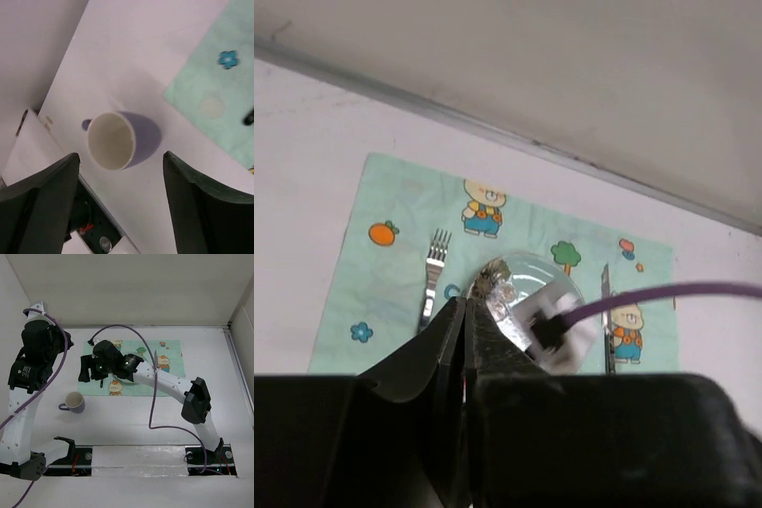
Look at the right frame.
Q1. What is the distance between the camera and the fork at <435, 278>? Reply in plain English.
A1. The distance between the lens and the fork at <435, 278> is 0.568 m.

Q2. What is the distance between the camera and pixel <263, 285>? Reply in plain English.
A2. The distance between the lens and pixel <263, 285> is 0.472 m.

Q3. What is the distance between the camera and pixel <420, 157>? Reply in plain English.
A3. The distance between the lens and pixel <420, 157> is 0.626 m.

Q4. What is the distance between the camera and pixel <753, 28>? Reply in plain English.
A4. The distance between the lens and pixel <753, 28> is 0.530 m.

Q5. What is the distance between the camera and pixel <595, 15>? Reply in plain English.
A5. The distance between the lens and pixel <595, 15> is 0.522 m.

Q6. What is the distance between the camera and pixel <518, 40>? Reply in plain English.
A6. The distance between the lens and pixel <518, 40> is 0.559 m.

